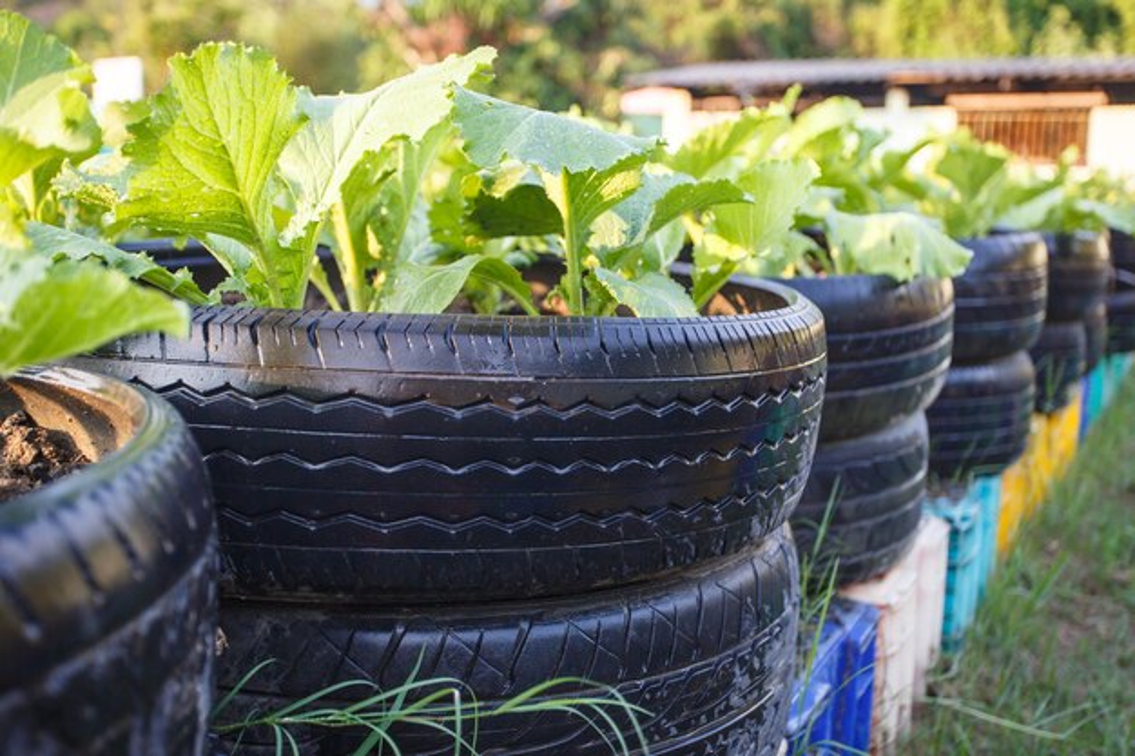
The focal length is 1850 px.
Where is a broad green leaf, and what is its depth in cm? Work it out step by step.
Location: (220, 158)
Opposite edges: (198, 48), (261, 303)
Apparent size = √((261 − 198)² + (303 − 48)²) = 263 px
Physical size ≈ 22.7 cm
Depth = focal length × physical size ÷ apparent size = 1850 × 22.7 ÷ 263 = 159.7 cm
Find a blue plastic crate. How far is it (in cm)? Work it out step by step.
Location: (961, 562)
Opposite edges: (956, 649), (961, 492)
Apparent size = √((961 − 956)² + (649 − 492)²) = 157 px
Physical size ≈ 24.6 cm
Depth = focal length × physical size ÷ apparent size = 1850 × 24.6 ÷ 157 = 289.9 cm
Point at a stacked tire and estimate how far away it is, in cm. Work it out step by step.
Location: (873, 421)
Opposite edges: (847, 581), (891, 280)
Apparent size = √((891 − 847)² + (581 − 280)²) = 304 px
Physical size ≈ 39.0 cm
Depth = focal length × physical size ÷ apparent size = 1850 × 39.0 ÷ 304 = 237.3 cm
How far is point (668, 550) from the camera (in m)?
1.621
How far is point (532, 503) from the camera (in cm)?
155.5
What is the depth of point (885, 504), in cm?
240.6
